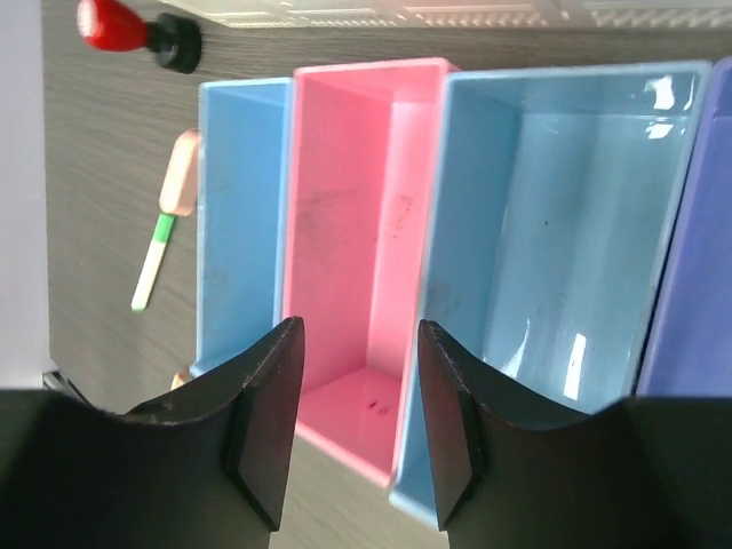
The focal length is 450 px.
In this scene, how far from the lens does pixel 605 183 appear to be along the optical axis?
186 millimetres

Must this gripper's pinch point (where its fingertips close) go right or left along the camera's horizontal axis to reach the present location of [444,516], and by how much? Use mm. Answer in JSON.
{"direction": "right", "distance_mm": 19}

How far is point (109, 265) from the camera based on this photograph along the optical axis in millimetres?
493

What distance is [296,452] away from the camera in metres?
0.336

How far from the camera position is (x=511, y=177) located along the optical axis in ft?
0.682

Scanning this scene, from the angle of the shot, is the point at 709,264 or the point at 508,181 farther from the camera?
the point at 508,181

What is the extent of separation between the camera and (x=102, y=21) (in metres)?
0.292

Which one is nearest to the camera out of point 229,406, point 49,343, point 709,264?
point 229,406

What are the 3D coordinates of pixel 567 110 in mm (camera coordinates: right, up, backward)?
(83, 68, -184)

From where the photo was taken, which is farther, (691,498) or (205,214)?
(205,214)

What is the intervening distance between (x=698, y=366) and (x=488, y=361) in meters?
0.087

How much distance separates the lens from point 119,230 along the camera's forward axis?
1.531 ft

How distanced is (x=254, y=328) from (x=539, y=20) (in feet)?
0.753

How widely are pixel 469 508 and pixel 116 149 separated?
490 millimetres

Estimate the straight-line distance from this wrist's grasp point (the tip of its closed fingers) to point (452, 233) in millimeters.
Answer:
57

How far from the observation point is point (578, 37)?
18.7 centimetres

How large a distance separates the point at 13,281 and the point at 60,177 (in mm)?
179

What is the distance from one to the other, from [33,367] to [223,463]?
0.776m

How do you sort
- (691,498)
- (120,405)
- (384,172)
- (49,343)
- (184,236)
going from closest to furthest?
1. (691,498)
2. (384,172)
3. (184,236)
4. (120,405)
5. (49,343)

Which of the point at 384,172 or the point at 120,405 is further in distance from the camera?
the point at 120,405

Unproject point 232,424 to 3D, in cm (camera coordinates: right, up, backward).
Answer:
(-2.2, -2.4, -7.2)

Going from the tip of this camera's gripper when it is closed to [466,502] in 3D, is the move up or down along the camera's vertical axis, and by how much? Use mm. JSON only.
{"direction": "down", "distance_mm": 22}

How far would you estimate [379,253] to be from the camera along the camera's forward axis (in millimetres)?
261

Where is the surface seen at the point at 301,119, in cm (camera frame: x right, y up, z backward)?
(-2.9, 6.9, -19.9)

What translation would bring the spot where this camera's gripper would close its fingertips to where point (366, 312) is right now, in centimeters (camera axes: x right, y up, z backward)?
(0.2, -0.5, -11.7)

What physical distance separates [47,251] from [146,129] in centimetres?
33.5

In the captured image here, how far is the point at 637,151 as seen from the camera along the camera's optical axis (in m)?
0.177
